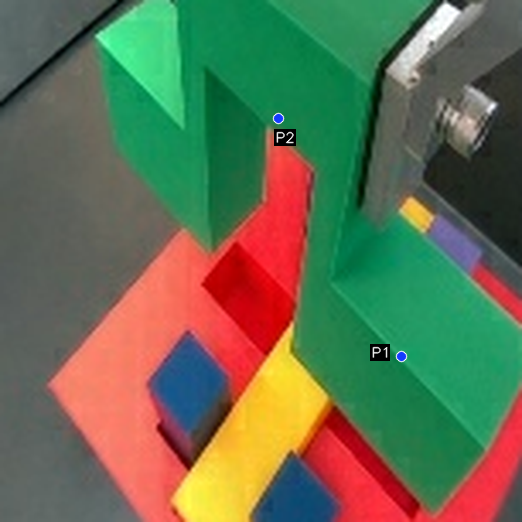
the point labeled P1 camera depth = 143mm
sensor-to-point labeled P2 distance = 133mm
